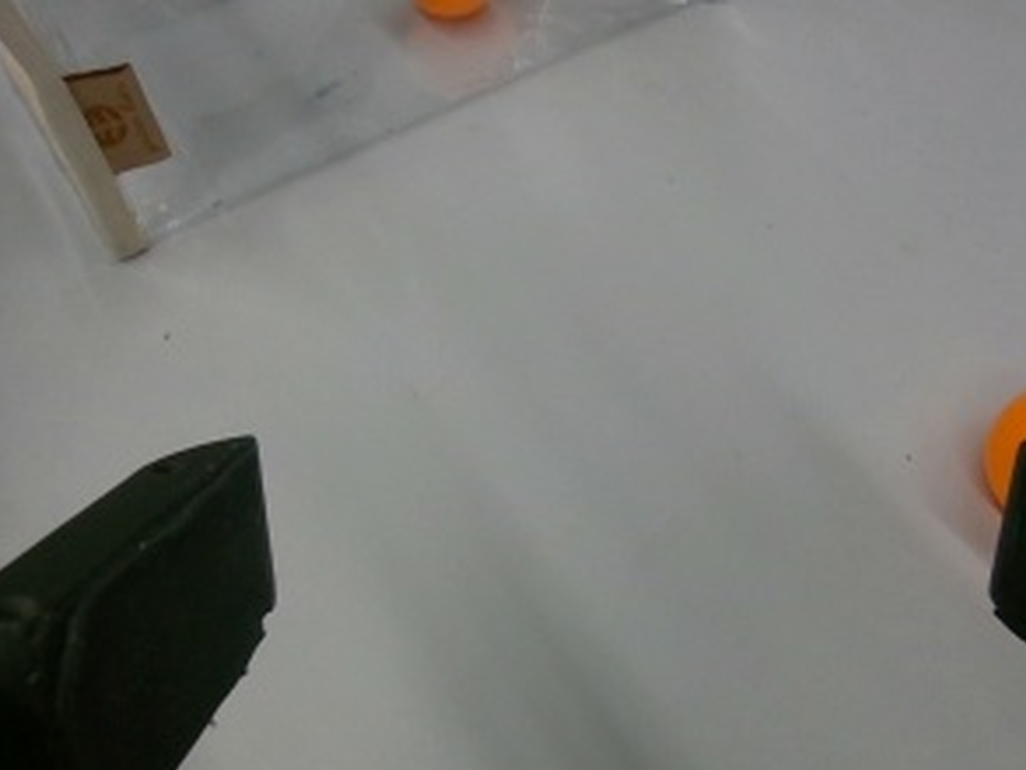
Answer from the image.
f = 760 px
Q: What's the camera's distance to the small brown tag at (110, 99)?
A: Somewhere near 8.1 in.
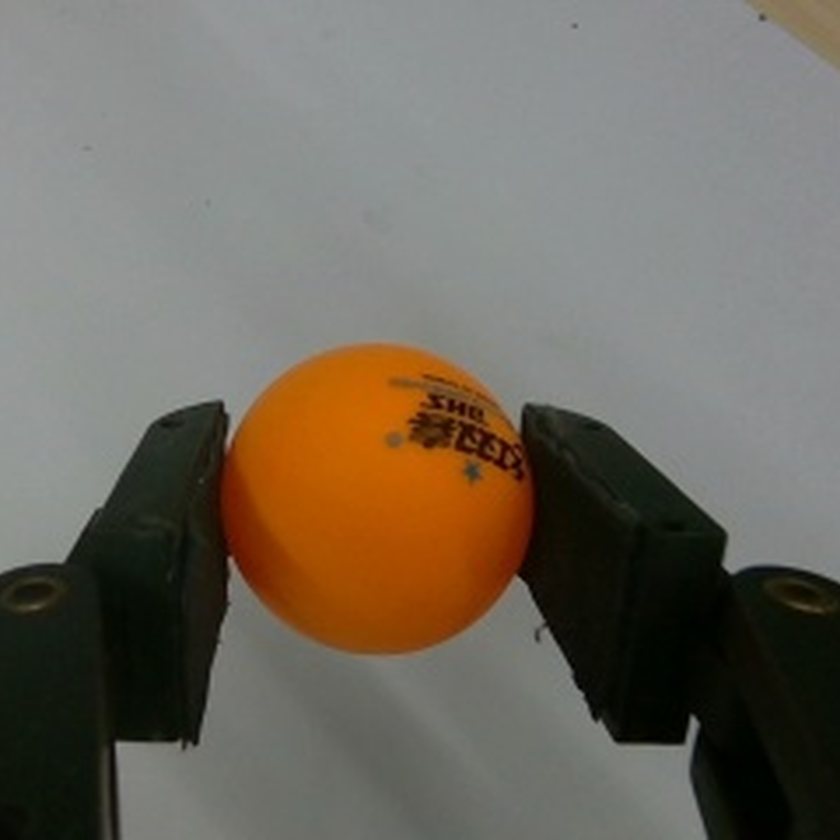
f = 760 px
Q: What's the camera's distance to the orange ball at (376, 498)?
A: Somewhere near 2.8 in.
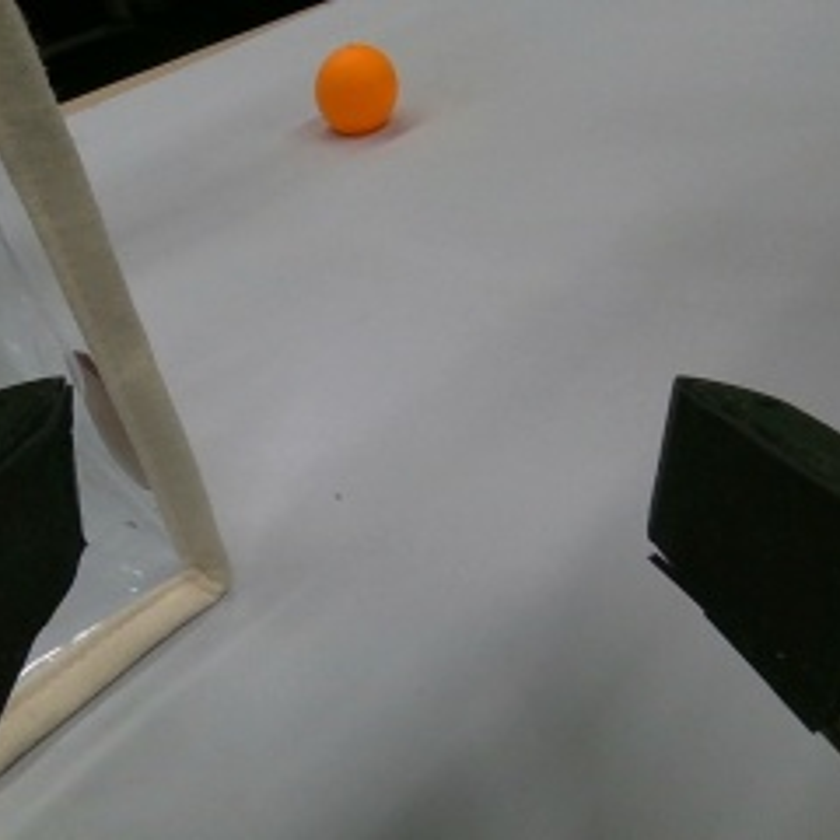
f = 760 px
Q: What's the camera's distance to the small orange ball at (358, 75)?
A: Somewhere near 13.8 in.
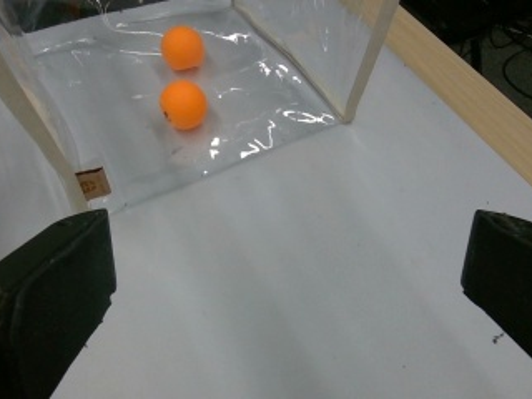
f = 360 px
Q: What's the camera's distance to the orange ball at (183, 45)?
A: Somewhere near 13.1 in.
